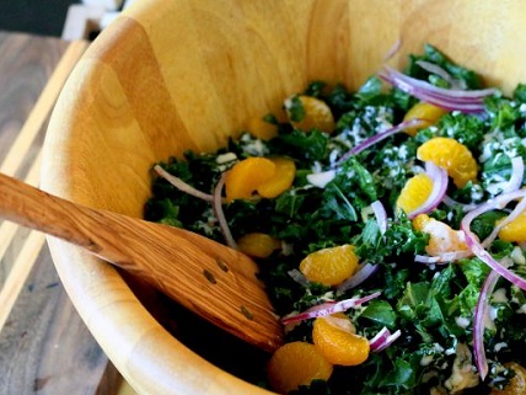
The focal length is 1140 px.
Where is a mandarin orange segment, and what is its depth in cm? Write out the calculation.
Position in the image: (296, 367)
Endpoints: (268, 373), (326, 359)
Span in pixels = √((326 - 268)² + (373 - 359)²) = 60 px
Actual span ≈ 2.9 cm
Depth = focal length · actual span / span in pixels = 1140 · 2.9 / 60 = 55.1 cm
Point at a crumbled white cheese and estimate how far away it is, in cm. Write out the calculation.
Position in the image: (462, 372)
Endpoints: (457, 393), (466, 346)
Span in pixels = √((466 - 457)² + (393 - 346)²) = 48 px
Actual span ≈ 2.3 cm
Depth = focal length · actual span / span in pixels = 1140 · 2.3 / 48 = 54.6 cm
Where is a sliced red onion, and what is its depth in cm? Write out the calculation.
Position in the image: (438, 92)
Endpoints: (379, 75), (483, 105)
Span in pixels = √((483 - 379)² + (105 - 75)²) = 108 px
Actual span ≈ 6.2 cm
Depth = focal length · actual span / span in pixels = 1140 · 6.2 / 108 = 65.4 cm
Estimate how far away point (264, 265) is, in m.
0.623
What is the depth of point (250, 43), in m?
0.650
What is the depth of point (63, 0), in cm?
87.7
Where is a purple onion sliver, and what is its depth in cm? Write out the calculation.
Position in the image: (481, 323)
Endpoints: (481, 378), (490, 271)
Span in pixels = √((490 - 481)² + (378 - 271)²) = 107 px
Actual span ≈ 5.1 cm
Depth = focal length · actual span / span in pixels = 1140 · 5.1 / 107 = 54.3 cm
